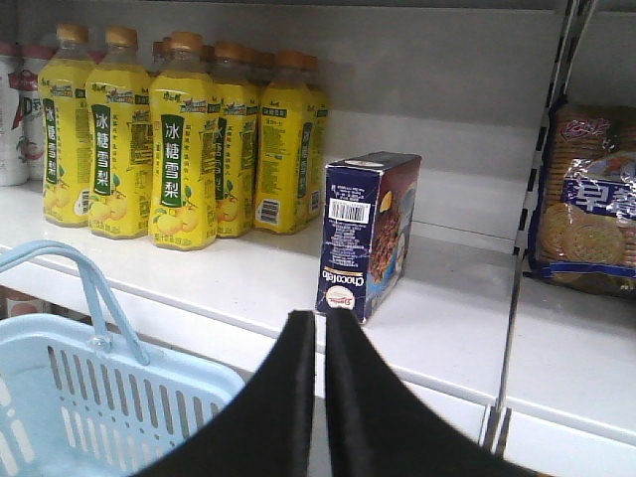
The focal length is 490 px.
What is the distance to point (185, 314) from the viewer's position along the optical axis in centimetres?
38.9

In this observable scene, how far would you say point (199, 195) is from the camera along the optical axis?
0.499 meters

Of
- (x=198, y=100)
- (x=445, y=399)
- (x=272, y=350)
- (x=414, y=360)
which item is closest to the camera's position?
(x=272, y=350)

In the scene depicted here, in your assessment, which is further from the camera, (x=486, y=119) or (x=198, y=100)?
(x=486, y=119)

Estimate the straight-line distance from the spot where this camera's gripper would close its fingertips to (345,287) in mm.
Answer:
254

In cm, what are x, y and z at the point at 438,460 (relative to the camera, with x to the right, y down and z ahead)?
(1.5, 2.9, 6.1)

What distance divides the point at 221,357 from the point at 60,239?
0.827 ft

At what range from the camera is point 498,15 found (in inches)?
22.03

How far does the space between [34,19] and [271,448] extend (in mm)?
997

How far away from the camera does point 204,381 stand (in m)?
0.342

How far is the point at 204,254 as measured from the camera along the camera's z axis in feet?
1.655

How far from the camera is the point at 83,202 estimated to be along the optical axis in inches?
21.61

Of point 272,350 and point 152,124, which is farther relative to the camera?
point 152,124

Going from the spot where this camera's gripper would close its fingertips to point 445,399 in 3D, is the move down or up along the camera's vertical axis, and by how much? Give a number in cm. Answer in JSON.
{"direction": "down", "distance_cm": 8.2}

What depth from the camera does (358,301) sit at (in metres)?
0.374

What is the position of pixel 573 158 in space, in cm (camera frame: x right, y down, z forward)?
(25.7, -6.5, 49.7)

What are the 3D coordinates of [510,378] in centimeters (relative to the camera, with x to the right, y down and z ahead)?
(12.5, 10.1, 32.2)

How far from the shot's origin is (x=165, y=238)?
505 millimetres

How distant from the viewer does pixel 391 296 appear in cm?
44.7

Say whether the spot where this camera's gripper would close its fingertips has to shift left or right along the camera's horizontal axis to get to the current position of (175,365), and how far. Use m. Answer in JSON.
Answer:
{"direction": "left", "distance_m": 0.101}

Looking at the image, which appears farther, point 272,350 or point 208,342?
point 208,342

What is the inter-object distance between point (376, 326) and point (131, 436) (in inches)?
8.88

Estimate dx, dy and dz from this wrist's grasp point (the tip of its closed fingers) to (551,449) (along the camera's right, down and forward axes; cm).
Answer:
(12.9, 9.6, 15.5)

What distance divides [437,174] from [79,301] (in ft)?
1.421

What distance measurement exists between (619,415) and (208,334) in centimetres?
27.8

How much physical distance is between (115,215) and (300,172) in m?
0.213

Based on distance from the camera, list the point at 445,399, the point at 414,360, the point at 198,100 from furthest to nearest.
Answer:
the point at 198,100, the point at 414,360, the point at 445,399
